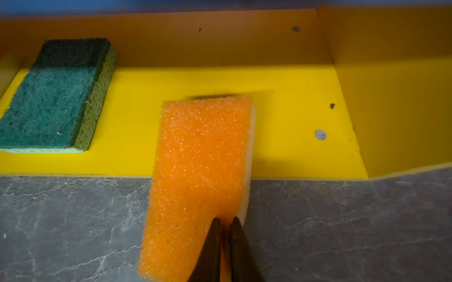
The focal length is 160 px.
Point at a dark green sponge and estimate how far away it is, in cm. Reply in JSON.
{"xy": [53, 97], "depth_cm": 14.0}
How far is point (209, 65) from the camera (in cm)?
17.2
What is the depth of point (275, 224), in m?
0.13
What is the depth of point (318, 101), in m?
0.15
